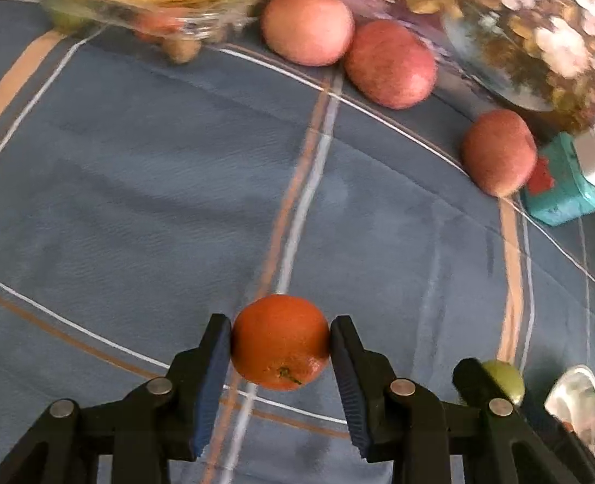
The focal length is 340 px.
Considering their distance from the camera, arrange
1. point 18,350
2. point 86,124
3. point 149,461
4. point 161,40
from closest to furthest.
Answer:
1. point 149,461
2. point 18,350
3. point 86,124
4. point 161,40

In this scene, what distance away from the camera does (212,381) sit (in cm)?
8.3

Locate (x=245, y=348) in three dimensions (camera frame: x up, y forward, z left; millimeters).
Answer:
(-39, 116, 18)

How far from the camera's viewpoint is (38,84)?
0.529 ft

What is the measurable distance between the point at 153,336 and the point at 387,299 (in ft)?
0.461

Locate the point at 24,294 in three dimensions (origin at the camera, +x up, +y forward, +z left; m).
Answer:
(-0.029, 0.129, 0.140)

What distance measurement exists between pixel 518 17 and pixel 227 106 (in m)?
0.283

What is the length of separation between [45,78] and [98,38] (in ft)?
0.170

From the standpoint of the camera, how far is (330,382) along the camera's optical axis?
17.7 centimetres

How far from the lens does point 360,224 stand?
216 millimetres

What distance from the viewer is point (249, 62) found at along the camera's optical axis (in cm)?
22.7

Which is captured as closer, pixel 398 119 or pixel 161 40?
pixel 161 40

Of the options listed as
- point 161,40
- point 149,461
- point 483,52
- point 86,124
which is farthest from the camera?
point 483,52

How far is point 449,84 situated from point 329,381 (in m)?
0.302

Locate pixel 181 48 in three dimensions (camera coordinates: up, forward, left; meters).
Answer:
(0.133, 0.192, 0.078)

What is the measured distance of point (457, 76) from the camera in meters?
0.285

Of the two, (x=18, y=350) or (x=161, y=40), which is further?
(x=161, y=40)

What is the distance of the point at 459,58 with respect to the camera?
26.8cm

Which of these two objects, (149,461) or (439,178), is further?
(439,178)

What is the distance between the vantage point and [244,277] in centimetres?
17.8

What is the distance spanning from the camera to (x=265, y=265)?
185 millimetres

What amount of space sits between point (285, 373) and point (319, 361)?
0.013 metres

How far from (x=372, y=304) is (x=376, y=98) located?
16.5 cm
